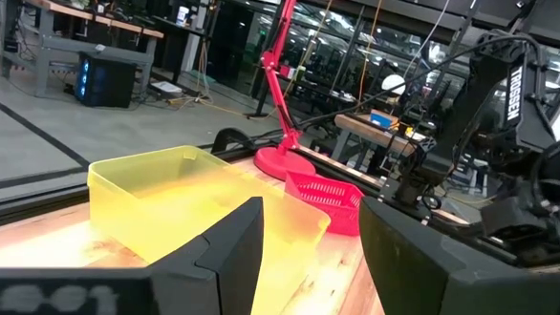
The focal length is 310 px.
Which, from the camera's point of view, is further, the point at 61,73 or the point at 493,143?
the point at 61,73

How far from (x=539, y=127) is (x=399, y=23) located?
11.704 feet

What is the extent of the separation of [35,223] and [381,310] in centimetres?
40.3

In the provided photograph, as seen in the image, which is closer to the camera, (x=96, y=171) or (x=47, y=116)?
(x=96, y=171)

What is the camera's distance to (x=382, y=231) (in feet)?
0.277

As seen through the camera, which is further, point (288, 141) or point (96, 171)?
point (288, 141)

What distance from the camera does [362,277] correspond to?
43.1cm

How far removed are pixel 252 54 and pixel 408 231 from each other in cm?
454.2

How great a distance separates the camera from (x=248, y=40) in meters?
4.317

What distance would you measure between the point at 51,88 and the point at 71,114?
2.169 ft

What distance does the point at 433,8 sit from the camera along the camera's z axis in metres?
3.403

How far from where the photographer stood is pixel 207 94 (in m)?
4.275

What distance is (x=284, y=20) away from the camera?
26.78 inches

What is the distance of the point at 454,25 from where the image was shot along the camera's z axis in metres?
3.372

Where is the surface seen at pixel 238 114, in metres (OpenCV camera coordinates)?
(-0.538, -0.565, 4.042)

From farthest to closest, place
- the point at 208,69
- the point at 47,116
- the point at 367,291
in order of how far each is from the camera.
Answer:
the point at 208,69 → the point at 47,116 → the point at 367,291

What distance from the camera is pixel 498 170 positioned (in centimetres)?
44.8

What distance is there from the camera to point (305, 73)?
3820mm

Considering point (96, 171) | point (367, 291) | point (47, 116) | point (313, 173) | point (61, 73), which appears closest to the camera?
point (96, 171)

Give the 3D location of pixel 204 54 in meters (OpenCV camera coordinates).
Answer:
(-1.048, -1.438, 4.342)

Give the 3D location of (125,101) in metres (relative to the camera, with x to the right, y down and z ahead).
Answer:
(-1.523, -0.552, 3.068)

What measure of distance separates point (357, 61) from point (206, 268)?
11.771 ft

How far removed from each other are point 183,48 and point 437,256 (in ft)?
14.089
